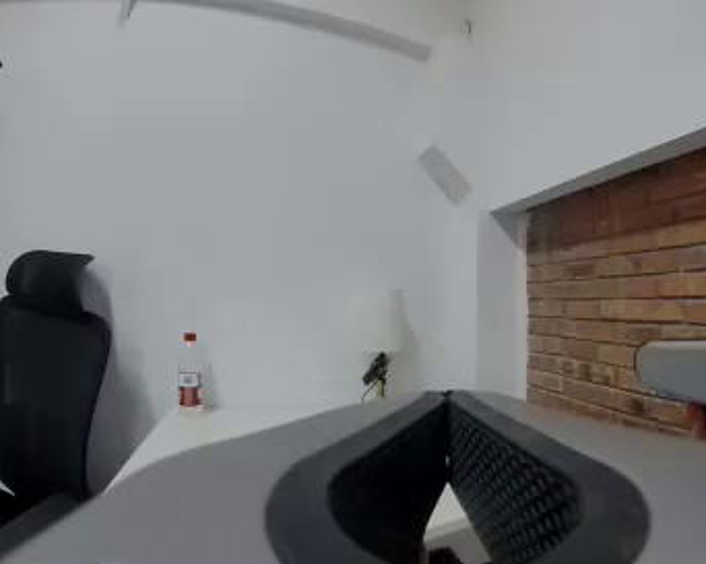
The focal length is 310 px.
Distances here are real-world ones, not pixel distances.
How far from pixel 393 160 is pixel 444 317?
2.062 ft

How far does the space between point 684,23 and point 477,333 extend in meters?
1.034

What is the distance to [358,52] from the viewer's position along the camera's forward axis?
1108mm

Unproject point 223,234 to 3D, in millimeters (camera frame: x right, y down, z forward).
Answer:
(-416, -141, 1010)

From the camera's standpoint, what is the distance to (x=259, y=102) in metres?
1.035

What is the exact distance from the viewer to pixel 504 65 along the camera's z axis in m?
0.890

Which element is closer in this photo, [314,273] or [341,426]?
[341,426]

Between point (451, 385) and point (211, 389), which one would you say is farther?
point (451, 385)

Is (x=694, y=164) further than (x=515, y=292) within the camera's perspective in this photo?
No

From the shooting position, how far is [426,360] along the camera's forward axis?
1109 mm

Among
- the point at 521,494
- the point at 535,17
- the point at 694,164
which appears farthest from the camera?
the point at 535,17

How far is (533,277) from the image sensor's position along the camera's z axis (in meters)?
0.967

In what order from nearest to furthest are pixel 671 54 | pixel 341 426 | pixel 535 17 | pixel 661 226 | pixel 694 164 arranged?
pixel 341 426, pixel 671 54, pixel 694 164, pixel 661 226, pixel 535 17

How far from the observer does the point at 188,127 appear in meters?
0.993

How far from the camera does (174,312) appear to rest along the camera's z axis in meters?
0.977

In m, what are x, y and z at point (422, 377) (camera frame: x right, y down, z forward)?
(0.235, 0.347, 1.102)

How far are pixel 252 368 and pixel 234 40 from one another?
1.185 metres

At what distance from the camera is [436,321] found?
44.15 inches

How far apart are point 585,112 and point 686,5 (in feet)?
1.186

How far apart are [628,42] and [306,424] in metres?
0.916

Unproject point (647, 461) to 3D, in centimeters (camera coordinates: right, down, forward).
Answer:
(6.1, 4.5, 4.6)

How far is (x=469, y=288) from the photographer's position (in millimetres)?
1018
